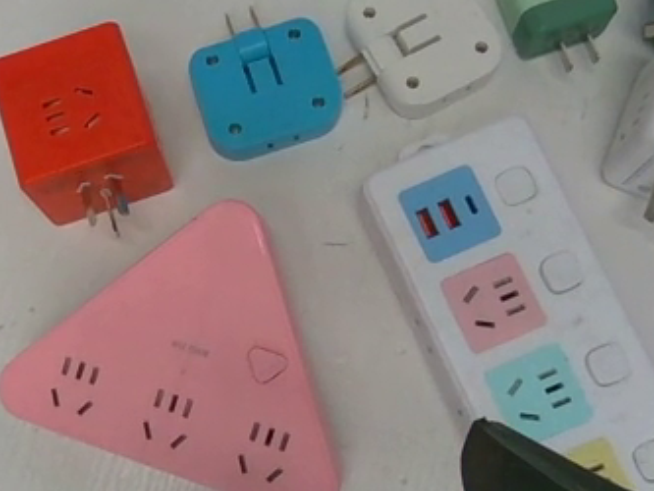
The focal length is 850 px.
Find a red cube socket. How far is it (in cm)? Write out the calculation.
Pixel: (87, 158)
Edges: (47, 41), (105, 210)
Span in pixels = sqrt((105 - 47)^2 + (210 - 41)^2) = 179 px
Real span ≈ 7.4 cm
Depth = focal length * real span / span in pixels = 850 * 7.4 / 179 = 35.1 cm
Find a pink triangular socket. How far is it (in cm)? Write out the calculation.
Pixel: (169, 376)
Edges: (47, 428), (300, 349)
Span in pixels = sqrt((300 - 47)^2 + (428 - 349)^2) = 265 px
Real span ≈ 11.1 cm
Depth = focal length * real span / span in pixels = 850 * 11.1 / 265 = 35.6 cm
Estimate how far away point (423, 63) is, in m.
0.39
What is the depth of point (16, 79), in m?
0.35
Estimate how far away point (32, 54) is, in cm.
35.4
